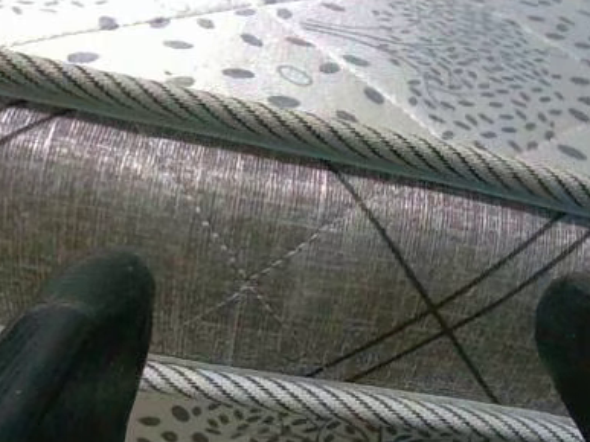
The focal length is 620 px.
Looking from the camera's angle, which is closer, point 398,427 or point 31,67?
point 31,67

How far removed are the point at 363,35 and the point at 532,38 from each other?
7.9 cm

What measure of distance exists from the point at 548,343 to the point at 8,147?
132 mm

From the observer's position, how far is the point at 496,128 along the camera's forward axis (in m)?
0.189

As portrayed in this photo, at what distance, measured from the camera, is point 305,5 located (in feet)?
0.760

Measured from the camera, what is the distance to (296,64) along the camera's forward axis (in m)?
0.194

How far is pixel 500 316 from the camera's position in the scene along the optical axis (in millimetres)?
168

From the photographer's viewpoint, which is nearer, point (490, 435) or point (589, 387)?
point (589, 387)

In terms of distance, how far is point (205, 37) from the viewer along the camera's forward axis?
0.645 feet

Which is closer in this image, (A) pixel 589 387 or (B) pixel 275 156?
(A) pixel 589 387

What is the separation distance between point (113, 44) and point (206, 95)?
4.0 centimetres

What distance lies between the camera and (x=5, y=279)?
165 millimetres

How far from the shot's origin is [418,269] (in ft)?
0.537

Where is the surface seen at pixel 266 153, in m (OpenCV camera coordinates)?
(-0.007, -0.018, 0.164)

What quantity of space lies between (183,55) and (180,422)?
110 millimetres

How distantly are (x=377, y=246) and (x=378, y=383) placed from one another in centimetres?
4.2

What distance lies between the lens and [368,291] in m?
0.165

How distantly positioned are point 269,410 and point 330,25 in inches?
5.25

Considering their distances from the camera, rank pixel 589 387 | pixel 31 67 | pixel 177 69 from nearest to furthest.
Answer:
pixel 589 387 → pixel 31 67 → pixel 177 69

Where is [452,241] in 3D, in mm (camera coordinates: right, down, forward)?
(42, 6, 163)

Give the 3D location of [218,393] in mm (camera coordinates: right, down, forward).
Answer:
(-21, 49, 172)

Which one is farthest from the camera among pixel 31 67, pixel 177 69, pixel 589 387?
pixel 177 69

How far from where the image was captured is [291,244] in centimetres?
16.1
